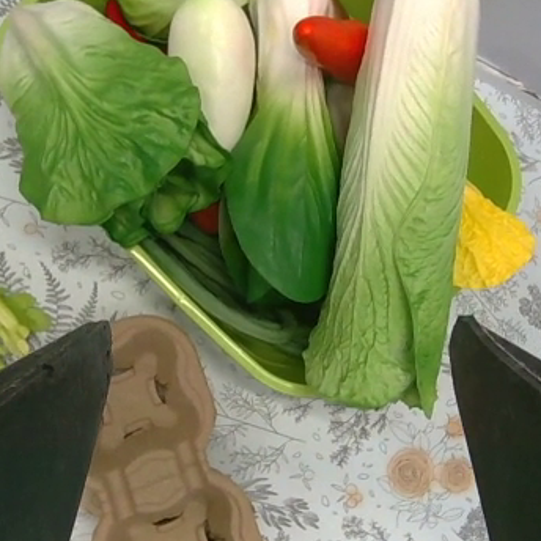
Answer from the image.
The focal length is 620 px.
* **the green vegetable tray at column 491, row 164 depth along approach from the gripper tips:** 0.293 m
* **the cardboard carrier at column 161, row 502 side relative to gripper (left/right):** left
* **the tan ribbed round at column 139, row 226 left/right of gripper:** tan ribbed round not found
